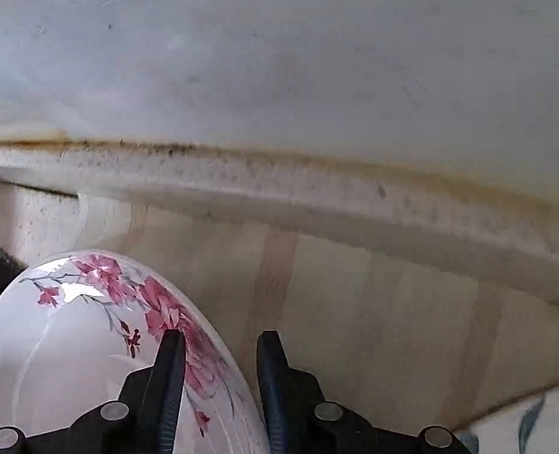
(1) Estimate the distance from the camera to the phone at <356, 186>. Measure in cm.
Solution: no phone in view
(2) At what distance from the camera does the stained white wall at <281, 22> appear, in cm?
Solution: 5.0
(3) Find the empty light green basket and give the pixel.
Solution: no empty light green basket in this image
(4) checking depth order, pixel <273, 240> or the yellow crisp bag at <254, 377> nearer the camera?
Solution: not in this picture
